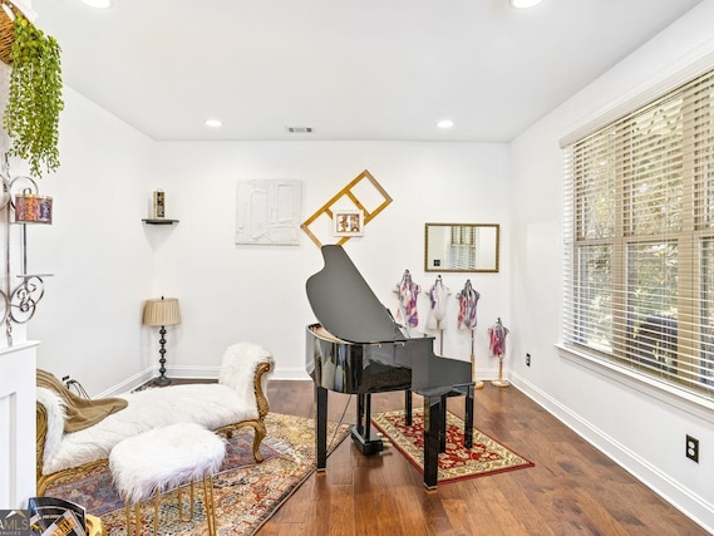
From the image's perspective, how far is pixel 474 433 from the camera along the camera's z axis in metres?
3.23

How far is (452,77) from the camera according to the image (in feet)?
9.77

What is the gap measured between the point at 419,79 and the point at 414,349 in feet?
6.43

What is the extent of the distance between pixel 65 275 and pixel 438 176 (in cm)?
369

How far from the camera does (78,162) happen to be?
330 centimetres

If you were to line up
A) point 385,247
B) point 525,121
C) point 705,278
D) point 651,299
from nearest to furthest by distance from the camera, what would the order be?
point 705,278, point 651,299, point 525,121, point 385,247

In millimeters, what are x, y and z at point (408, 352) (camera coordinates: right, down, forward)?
(298, 490, 2400)

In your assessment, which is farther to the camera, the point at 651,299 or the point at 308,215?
the point at 308,215

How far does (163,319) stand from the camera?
14.2 ft

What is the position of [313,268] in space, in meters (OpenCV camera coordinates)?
(-0.50, 0.00, 4.63)

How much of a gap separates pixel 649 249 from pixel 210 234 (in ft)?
13.3

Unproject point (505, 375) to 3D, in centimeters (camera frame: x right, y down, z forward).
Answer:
(167, 122, 466)

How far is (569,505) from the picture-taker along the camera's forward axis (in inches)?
89.7

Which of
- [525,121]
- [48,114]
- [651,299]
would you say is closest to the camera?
[48,114]

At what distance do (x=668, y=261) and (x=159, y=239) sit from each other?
181 inches

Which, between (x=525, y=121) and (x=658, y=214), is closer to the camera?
(x=658, y=214)

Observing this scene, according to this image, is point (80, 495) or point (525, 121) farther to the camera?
point (525, 121)

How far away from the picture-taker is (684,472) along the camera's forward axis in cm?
224

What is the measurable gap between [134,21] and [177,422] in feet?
7.53

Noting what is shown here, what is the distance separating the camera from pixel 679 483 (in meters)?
2.27

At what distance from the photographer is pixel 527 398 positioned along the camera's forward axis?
13.4ft

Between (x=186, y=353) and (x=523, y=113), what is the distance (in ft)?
14.0

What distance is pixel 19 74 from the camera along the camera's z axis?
1.38 m
